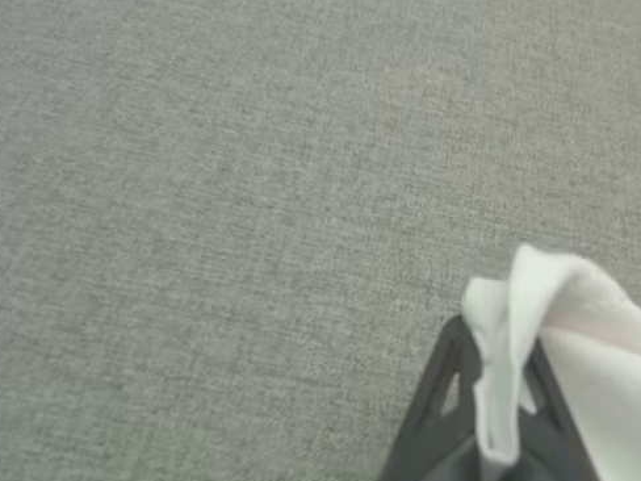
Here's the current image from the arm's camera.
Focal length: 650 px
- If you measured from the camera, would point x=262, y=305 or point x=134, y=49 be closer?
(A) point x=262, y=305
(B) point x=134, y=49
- (A)
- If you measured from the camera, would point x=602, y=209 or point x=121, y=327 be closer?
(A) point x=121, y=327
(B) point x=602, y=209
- (A)
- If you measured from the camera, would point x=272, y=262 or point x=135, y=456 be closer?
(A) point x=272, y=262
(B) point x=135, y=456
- (B)
